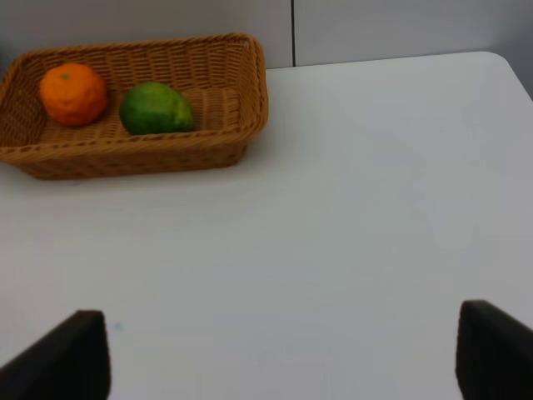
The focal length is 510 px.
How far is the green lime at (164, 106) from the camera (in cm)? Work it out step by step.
Physical size ≈ 7.7 cm
Opposite edges: (120, 109), (190, 105)
Size in the image = √((190 − 120)² + (109 − 105)²) = 70 px
Distance = focal length × physical size ÷ size in the image = 510 × 7.7 ÷ 70 = 56.1 cm
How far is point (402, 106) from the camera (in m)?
0.632
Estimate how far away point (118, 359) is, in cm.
41.5
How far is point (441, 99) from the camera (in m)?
0.638
